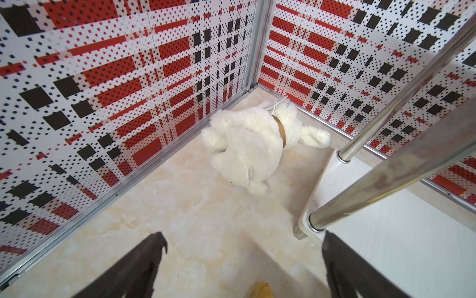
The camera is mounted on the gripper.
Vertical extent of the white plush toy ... 11.7 centimetres
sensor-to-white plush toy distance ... 27.4 centimetres
